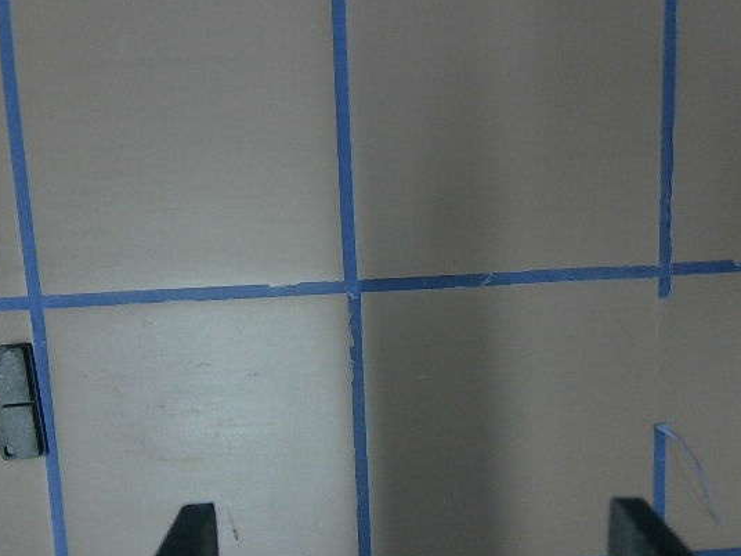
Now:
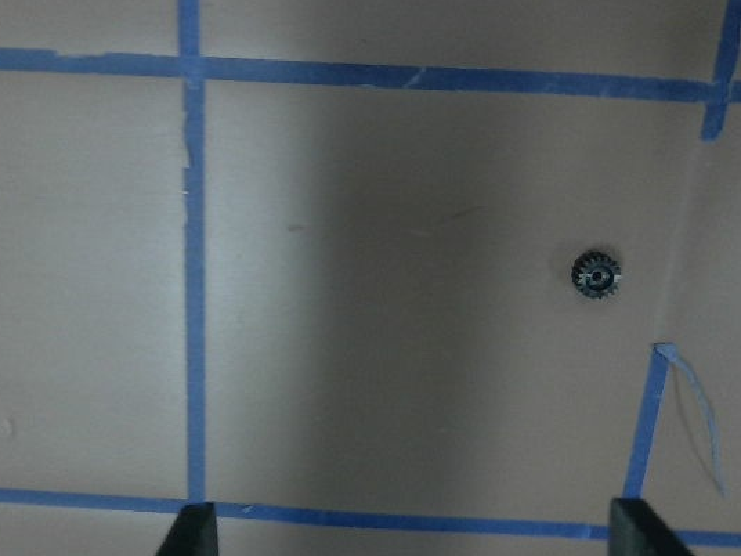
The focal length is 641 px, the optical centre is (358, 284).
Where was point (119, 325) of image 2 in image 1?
[308, 453]
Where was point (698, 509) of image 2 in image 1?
[704, 536]
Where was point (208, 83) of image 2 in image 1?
[363, 294]
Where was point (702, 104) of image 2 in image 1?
[656, 278]
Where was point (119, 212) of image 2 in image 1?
[308, 378]
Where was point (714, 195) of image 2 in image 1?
[673, 328]
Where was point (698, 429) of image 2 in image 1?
[693, 478]
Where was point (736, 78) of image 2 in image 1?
[672, 261]
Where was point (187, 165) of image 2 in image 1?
[352, 344]
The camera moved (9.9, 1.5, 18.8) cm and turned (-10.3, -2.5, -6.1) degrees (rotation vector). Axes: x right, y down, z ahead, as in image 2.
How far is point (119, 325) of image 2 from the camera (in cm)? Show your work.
Match in image 1: (308, 453)
Lens distortion: small
Without the rotation = (308, 453) rotated by (10.3, 2.5, 6.1) degrees = (326, 329)
Parallax in x = 326 - 119 = 207 px
Pixels from centre = 326 - 358 = -32 px
Depth = (focal length · move right - pixels from centre · move ahead) / parallax = (641 · 9.9 - (-32) · 18.8) / 207 = (6345.9 - (-601.6)) / 207 = 6947.5 / 207 = 33.6 cm
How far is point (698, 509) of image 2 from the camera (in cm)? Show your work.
Match in image 1: (704, 536)
Lens distortion: small
Without the rotation = (704, 536) rotated by (10.3, 2.5, 6.1) degrees = (698, 450)
Parallax in y = 450 - 509 = -59 px
Pixels from centre = 450 - 284 = 166 px
Depth = (focal length · move down - pixels from centre · move ahead) / parallax = (641 · 1.5 - 166 · 18.8) / (-59) = (961.5 - 3120.8) / (-59) = -2159.3 / (-59) = 36.6 cm
